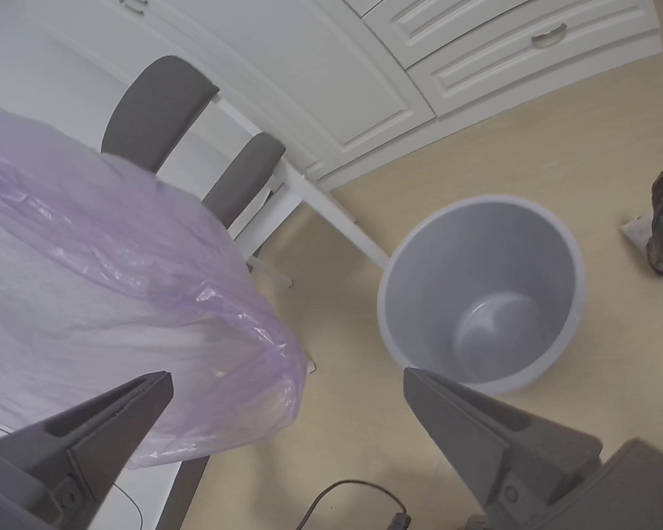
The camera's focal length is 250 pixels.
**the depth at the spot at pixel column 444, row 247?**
35.8 centimetres

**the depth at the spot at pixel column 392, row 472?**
39.1 centimetres

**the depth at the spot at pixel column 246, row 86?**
69.9 centimetres

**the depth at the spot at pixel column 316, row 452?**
50.6 centimetres

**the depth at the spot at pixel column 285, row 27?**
51.4 centimetres

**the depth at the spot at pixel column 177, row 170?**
97.1 centimetres

